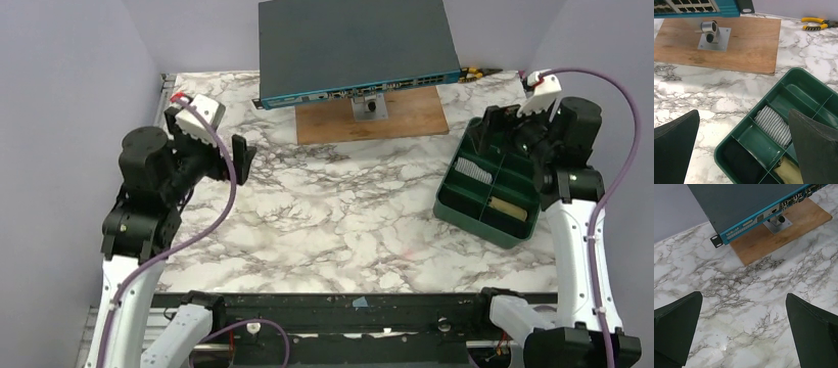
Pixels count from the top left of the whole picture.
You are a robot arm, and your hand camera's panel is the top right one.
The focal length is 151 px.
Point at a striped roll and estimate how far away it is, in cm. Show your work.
Position in the image: (773, 125)
Endpoints: (768, 134), (782, 118)
Apparent span = √((782 − 768)² + (134 − 118)²) = 21 px
True span ≈ 5.4 cm
Distance from the camera = focal length × true span / apparent span = 151 × 5.4 / 21 = 38.8 cm
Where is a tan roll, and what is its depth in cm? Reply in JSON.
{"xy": [788, 172], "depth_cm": 33.6}
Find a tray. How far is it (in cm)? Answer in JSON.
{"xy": [752, 110], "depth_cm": 36.0}
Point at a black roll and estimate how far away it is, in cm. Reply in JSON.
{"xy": [740, 161], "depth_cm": 34.2}
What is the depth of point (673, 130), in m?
0.10
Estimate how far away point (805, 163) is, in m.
0.10
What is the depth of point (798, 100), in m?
0.39
